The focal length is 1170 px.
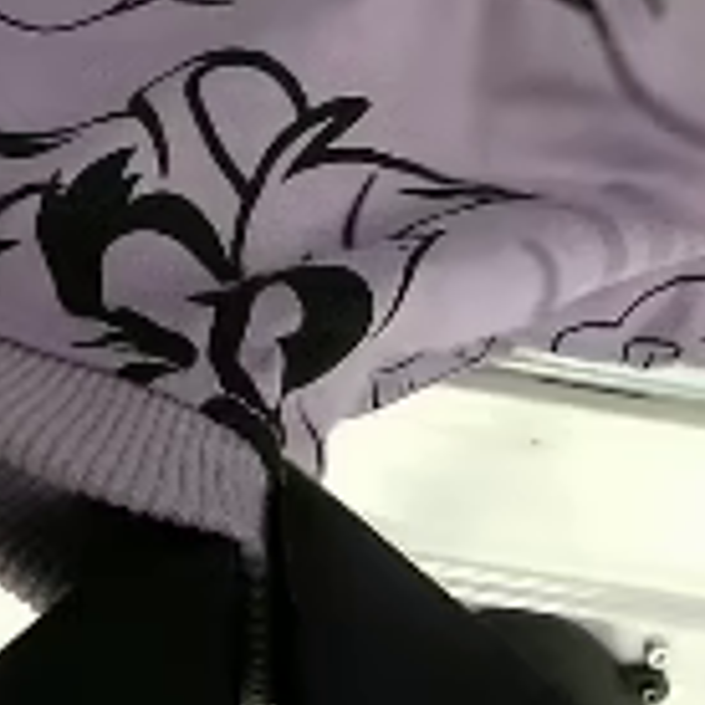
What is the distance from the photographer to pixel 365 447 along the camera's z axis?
0.432 metres

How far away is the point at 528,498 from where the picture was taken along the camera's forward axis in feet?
1.456

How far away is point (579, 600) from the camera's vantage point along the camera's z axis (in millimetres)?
460

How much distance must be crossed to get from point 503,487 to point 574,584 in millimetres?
51

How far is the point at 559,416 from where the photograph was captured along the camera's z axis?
0.431 m

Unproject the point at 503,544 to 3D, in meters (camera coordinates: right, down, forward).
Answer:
(0.057, 0.073, 0.451)

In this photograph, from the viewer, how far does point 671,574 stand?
1.504ft

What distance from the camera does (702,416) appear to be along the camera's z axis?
432mm

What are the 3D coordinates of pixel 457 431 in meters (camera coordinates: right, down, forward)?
(0.038, 0.029, 0.432)

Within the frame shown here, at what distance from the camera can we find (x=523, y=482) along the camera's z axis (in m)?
0.441

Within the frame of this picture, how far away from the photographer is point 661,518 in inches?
17.68

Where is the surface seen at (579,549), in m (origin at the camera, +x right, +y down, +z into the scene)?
(0.086, 0.075, 0.453)

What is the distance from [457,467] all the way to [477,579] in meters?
0.050

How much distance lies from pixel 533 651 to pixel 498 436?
8.2 centimetres

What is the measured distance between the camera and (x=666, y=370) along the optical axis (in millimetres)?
426
